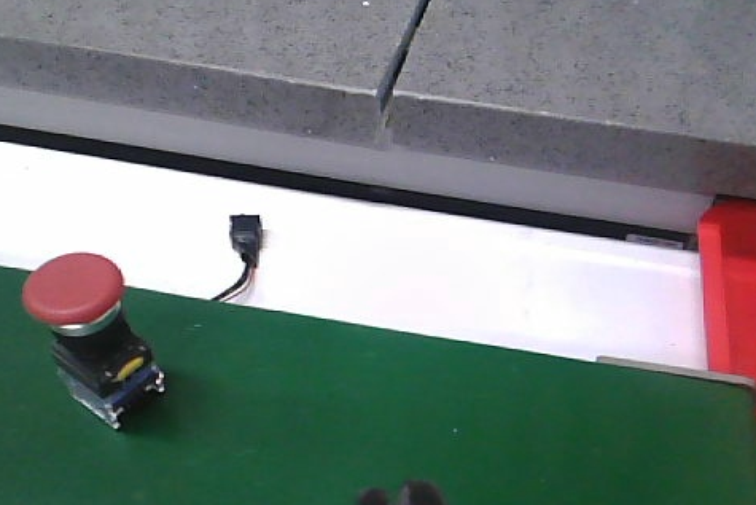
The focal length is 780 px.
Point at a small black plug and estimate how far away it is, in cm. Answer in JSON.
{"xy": [247, 231], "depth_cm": 52.1}
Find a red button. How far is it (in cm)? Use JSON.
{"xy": [74, 287], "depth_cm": 31.2}
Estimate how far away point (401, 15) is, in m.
0.550
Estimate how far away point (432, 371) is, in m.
0.377
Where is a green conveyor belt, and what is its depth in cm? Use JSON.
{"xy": [605, 486], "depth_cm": 34.0}
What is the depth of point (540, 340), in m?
0.481
